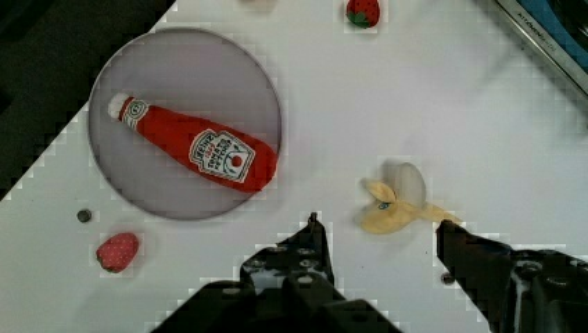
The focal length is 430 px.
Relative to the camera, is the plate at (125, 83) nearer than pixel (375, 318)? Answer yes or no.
No
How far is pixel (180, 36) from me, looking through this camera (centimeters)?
Its depth is about 55.1 cm.
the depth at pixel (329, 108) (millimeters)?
The depth is 560 mm.
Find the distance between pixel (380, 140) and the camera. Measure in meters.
Approximately 0.557 m.
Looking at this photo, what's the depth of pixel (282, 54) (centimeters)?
56.2 cm, roughly.
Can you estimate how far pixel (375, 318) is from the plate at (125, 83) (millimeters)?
Around 536 mm, point to point.
